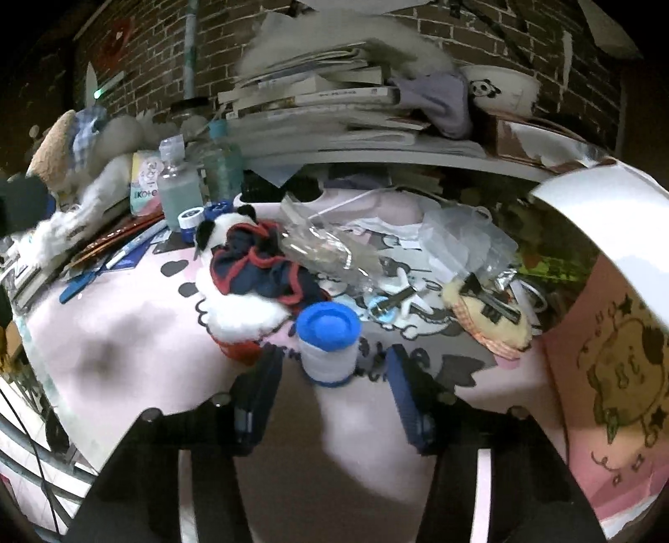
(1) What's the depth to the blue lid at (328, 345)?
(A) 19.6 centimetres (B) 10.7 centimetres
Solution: (B)
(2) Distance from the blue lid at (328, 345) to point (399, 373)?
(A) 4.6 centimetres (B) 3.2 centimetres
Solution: (B)
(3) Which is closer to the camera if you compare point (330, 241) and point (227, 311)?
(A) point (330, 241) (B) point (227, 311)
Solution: (B)
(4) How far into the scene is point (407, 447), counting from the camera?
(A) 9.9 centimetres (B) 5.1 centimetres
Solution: (A)
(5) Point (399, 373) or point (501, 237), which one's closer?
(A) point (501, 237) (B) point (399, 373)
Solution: (B)
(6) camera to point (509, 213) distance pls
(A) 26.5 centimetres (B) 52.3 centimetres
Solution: (A)
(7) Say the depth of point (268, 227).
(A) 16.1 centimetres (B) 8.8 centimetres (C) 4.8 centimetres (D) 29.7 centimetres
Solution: (A)
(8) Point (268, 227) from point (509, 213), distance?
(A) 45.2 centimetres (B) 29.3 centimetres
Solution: (B)
